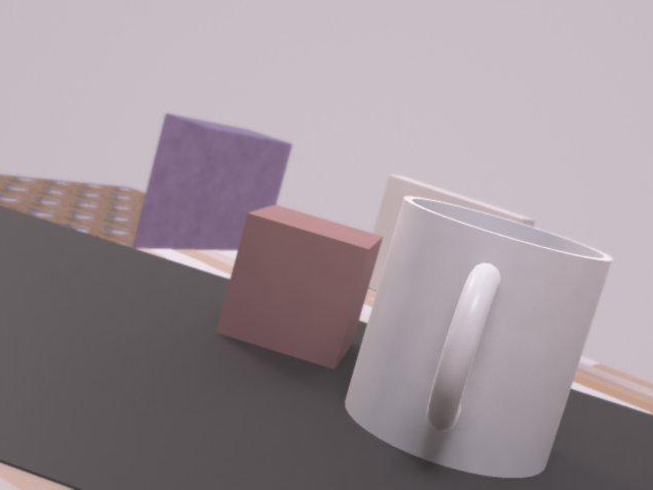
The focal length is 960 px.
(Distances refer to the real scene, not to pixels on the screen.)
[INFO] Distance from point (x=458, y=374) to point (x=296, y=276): 135 mm
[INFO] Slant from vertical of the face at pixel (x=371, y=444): 90°
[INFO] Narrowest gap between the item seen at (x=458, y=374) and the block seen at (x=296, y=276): 22 mm
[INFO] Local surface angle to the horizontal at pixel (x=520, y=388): 90°
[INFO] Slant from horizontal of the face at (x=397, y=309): 90°
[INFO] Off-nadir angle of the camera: 81°
